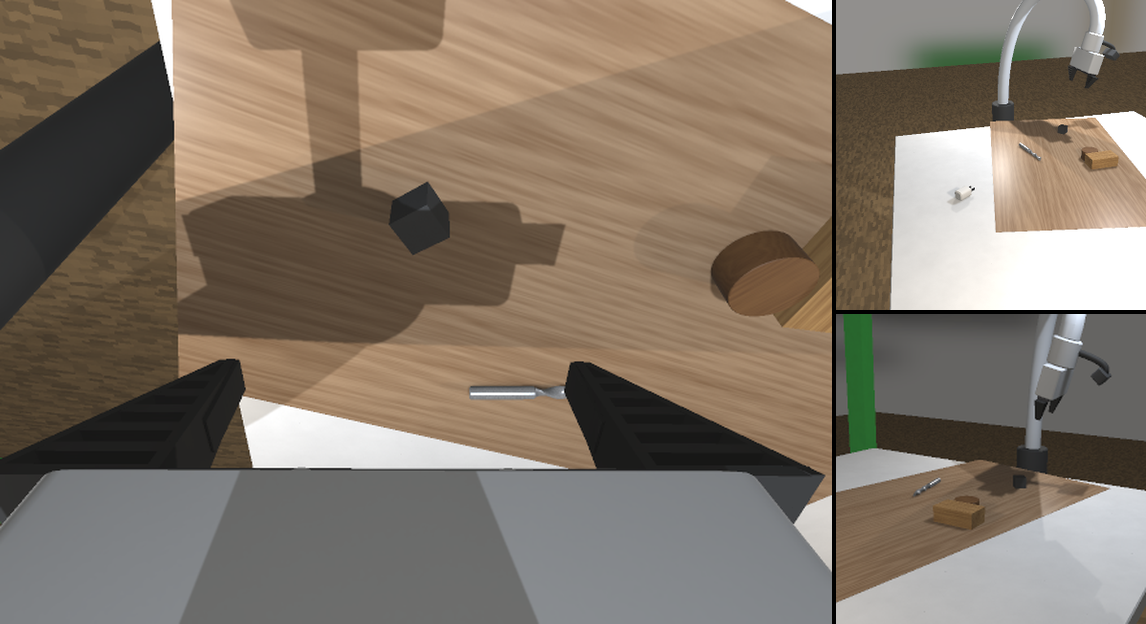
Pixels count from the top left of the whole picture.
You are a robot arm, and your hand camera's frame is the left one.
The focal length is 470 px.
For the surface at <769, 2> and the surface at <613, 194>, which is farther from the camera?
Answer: I think the surface at <613, 194>.
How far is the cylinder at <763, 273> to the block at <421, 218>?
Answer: roughly 198 mm
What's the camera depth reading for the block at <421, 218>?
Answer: Looks like 251 mm.
